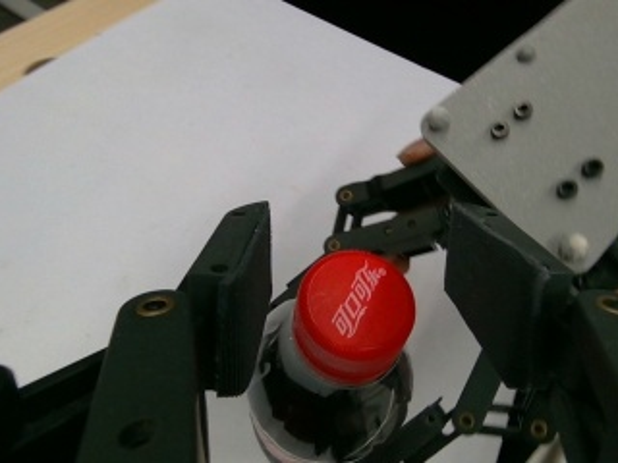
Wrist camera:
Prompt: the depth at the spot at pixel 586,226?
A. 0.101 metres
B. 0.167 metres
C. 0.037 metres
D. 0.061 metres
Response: A.

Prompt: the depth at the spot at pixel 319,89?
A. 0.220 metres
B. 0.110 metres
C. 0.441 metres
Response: C.

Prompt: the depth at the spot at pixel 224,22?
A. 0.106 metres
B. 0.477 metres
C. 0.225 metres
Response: B.

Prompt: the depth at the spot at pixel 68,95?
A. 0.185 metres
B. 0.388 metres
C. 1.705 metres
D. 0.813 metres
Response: B.

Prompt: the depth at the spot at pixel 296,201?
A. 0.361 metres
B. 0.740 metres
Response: A.

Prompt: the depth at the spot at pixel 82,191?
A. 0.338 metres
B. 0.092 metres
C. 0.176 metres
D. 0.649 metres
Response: A.

